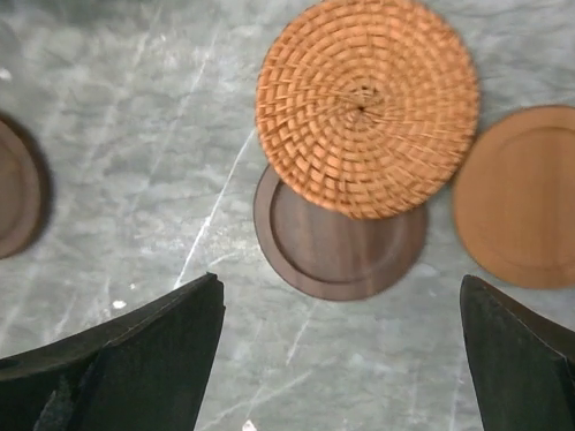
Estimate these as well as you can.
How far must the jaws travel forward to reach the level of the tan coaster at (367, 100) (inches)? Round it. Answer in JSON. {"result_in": 4}
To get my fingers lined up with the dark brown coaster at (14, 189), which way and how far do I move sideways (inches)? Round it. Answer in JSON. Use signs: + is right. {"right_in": -7}
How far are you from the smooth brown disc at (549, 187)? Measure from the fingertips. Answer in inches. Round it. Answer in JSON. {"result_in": 5}
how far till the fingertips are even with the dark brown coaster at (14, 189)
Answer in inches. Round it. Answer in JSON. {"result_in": 4}
